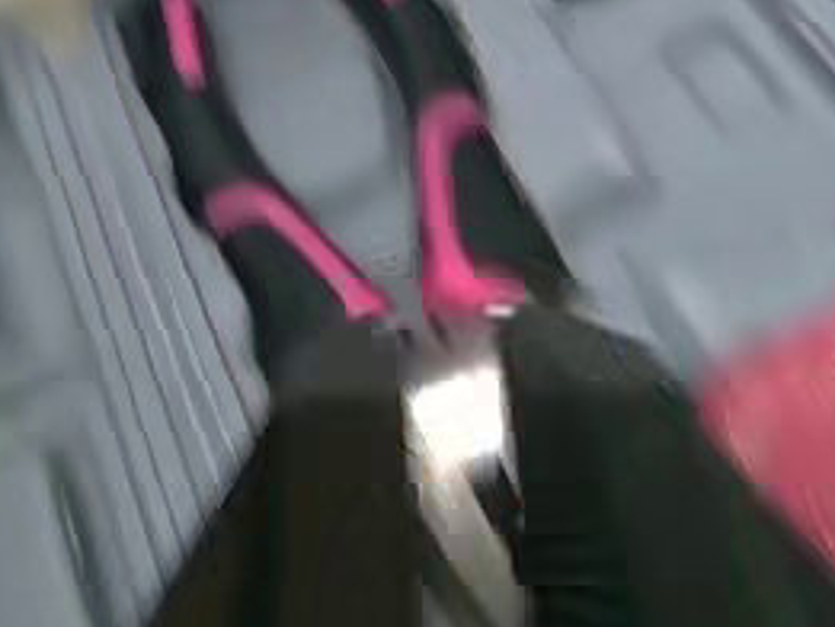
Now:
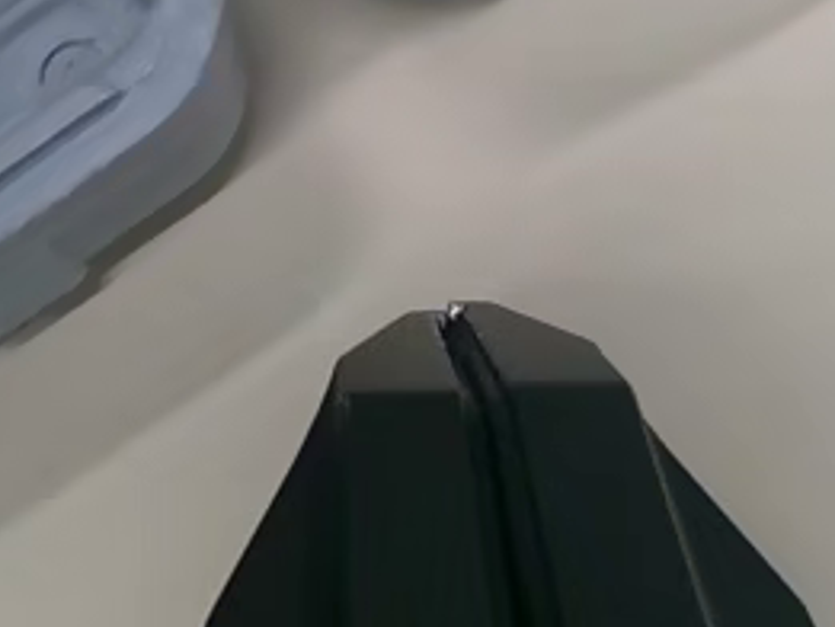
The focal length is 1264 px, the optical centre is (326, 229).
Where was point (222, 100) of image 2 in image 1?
out of view
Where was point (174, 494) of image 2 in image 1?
out of view
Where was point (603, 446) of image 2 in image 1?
on the gripper
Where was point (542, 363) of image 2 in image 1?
out of view
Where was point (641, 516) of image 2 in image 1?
on the gripper
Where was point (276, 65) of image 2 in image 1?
out of view
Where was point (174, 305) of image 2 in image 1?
out of view
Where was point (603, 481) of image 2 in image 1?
on the gripper
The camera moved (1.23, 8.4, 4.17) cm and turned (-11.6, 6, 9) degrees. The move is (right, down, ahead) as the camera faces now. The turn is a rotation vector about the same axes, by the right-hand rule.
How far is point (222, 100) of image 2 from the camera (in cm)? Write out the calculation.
Same point in image 1: out of view, so can't triangulate
Depth by eye ≈ 11.8 cm
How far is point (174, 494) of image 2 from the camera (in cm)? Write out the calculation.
Same point in image 1: out of view, so can't triangulate
Depth by eye ≈ 12.1 cm
